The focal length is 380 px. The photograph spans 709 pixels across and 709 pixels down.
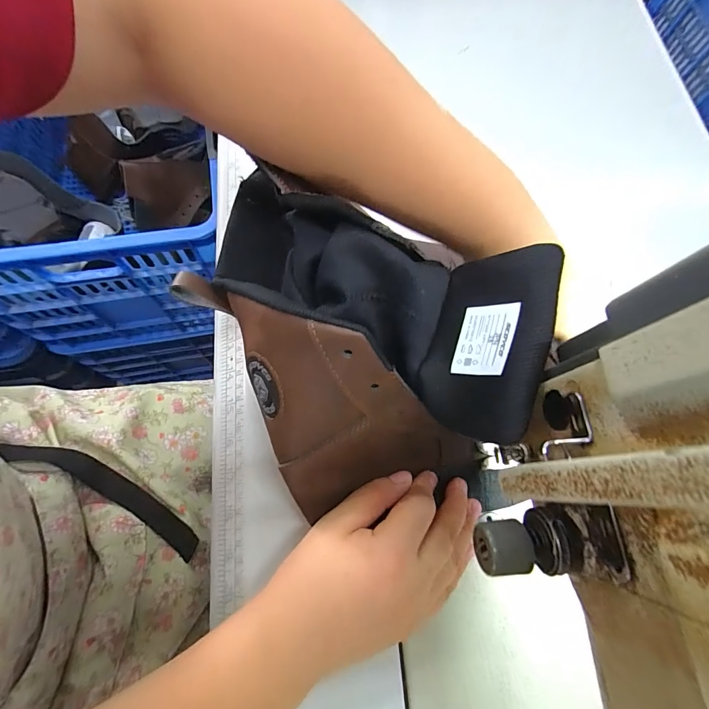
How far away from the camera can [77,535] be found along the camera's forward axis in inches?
13.84

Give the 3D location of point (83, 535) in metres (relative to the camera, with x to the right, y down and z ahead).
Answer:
(-0.262, 0.175, 0.366)

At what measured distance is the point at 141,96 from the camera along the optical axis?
18.2cm

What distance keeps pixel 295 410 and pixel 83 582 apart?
315 millimetres

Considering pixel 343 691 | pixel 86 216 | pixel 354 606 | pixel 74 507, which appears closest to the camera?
pixel 354 606

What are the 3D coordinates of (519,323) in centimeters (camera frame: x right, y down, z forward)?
(7.4, -1.4, 17.1)

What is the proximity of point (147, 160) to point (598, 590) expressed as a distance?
765mm

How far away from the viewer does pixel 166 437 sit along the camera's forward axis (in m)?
0.431

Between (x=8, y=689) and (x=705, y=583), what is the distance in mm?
439

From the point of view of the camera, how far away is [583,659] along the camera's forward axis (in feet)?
0.822

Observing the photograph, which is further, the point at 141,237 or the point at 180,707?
the point at 141,237

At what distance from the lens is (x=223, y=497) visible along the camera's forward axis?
277mm

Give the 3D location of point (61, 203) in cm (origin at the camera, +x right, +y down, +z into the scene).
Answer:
(-45.7, -23.5, 59.2)

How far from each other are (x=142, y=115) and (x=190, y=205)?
27.1 cm

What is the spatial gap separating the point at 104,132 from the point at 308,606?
2.766ft

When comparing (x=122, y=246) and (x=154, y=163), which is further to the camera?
(x=154, y=163)

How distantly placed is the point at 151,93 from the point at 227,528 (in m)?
0.264

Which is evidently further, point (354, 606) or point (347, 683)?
point (347, 683)

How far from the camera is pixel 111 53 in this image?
0.530 feet

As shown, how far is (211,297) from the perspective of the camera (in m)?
0.248

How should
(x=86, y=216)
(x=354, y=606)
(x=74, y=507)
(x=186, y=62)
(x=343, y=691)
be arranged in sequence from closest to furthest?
(x=186, y=62), (x=354, y=606), (x=343, y=691), (x=74, y=507), (x=86, y=216)

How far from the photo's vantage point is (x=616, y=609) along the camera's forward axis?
13.0cm

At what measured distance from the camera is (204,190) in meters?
0.683
